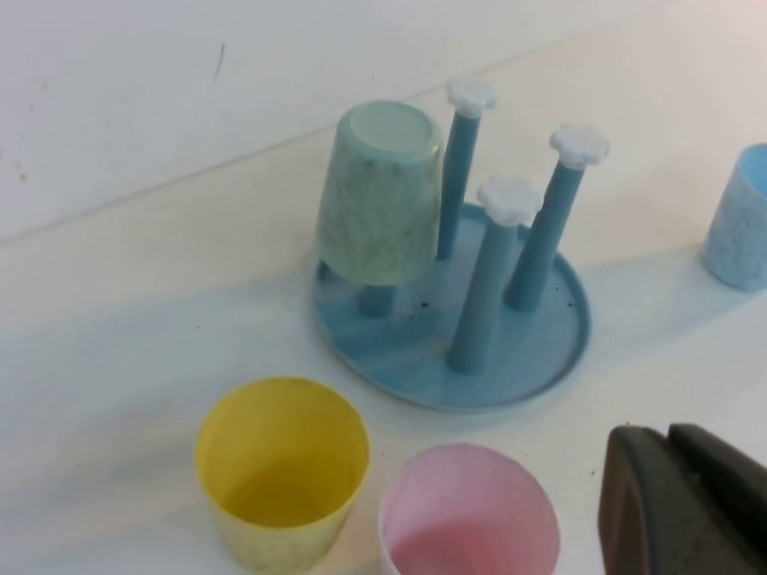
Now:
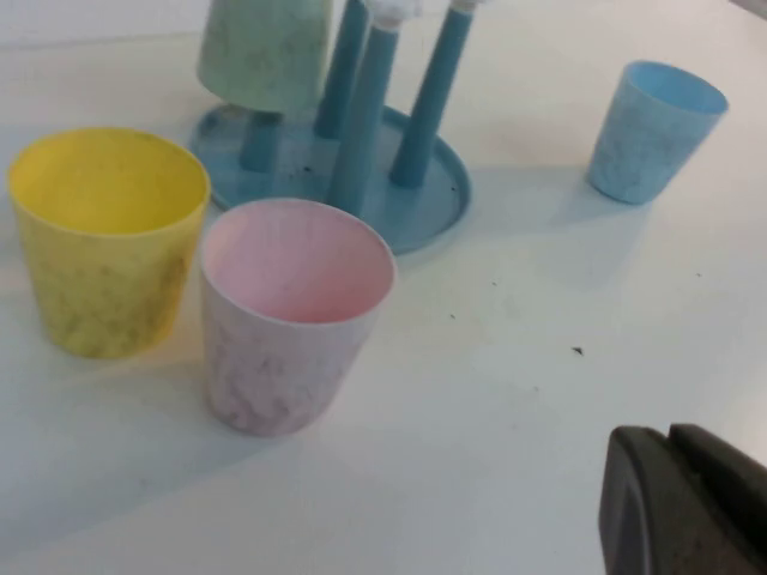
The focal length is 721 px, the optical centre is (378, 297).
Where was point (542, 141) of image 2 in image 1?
[650, 219]
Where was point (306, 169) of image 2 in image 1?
[423, 304]
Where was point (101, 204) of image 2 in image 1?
[267, 445]
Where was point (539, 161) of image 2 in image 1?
[651, 246]
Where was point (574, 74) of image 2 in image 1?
[673, 117]
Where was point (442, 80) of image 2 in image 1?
[556, 226]
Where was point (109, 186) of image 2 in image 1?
[272, 430]
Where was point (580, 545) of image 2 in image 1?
out of view
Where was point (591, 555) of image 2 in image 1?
out of view
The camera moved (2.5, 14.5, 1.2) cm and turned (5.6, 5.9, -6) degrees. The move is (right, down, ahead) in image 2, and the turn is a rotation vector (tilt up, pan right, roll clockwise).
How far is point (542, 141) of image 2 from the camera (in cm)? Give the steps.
Match in image 1: (650, 219)
Lens distortion: small
Corrected for the turn = (650, 219) rotated by (-5.6, -5.9, 6) degrees = (570, 315)
Disparity in y = 315 - 141 = 174 px
Pixels from centre = 315 - 297 = 18 px
Depth = (focal length * move down - pixels from centre * move ahead) / disparity = (721 * 14.5 - 18 * 1.2) / 174 = (10454.5 - 21.6) / 174 = 10432.9 / 174 = 60.0 cm
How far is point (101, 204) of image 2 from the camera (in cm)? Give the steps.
Match in image 1: (267, 445)
Lens distortion: small
Corrected for the turn = (267, 445) rotated by (-5.6, -5.9, 6) degrees = (166, 507)
Disparity in y = 507 - 204 = 303 px
Pixels from centre = 507 - 297 = 210 px
Depth = (focal length * move down - pixels from centre * move ahead) / disparity = (721 * 14.5 - 210 * 1.2) / 303 = (10454.5 - 252) / 303 = 10202.5 / 303 = 33.7 cm
